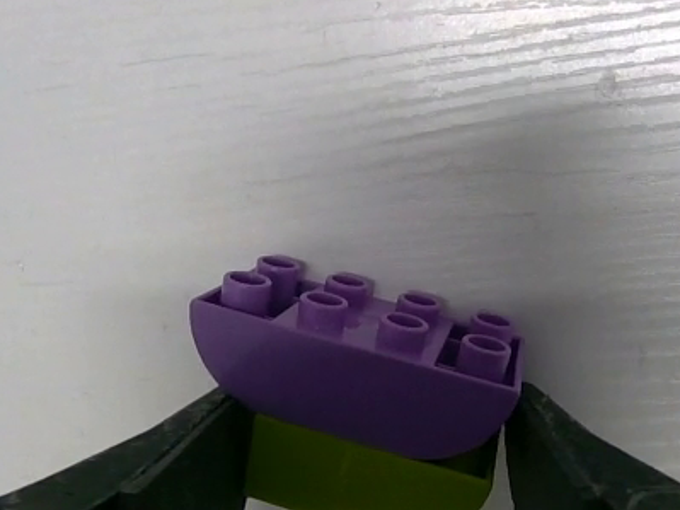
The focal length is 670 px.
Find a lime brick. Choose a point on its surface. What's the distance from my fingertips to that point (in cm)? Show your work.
Where the fingertips would meet: at (379, 397), depth ~ 14.9 cm
Lime brick: at (365, 495), depth ~ 13.4 cm
Forward = object depth - fingertip depth = 13.4 - 14.9 = -1.5 cm
Right of the fingertips ~ -0.2 cm
Down from the fingertips ~ 1.8 cm
Total distance = sqrt(forward**2 + right**2 + down**2) = sqrt((-1.5)**2 + (-0.2)**2 + 1.8**2) = 2.4 cm
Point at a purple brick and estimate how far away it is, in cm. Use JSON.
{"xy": [358, 359], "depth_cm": 12.2}
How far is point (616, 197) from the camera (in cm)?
13.2
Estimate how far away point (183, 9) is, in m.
0.14
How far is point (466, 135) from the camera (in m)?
0.13
